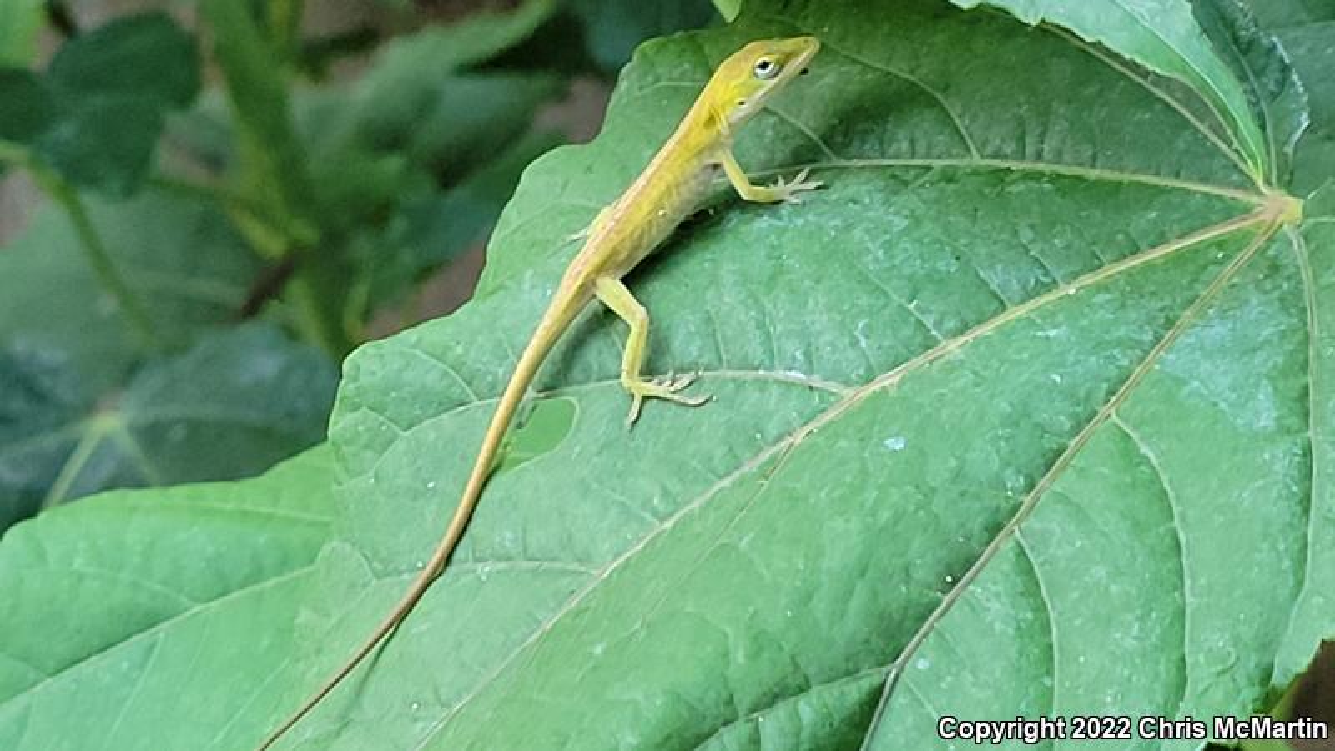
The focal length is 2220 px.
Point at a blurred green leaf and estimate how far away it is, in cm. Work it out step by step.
Position in the image: (114, 100)
Edges: (64, 176), (169, 19)
Size in the image = √((169 - 64)² + (176 - 19)²) = 189 px
Actual size ≈ 4.2 cm
Depth = focal length × actual size / size in the image = 2220 × 4.2 / 189 = 49.3 cm
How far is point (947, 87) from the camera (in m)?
0.31
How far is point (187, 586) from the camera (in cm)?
35.6
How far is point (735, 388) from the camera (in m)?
0.30
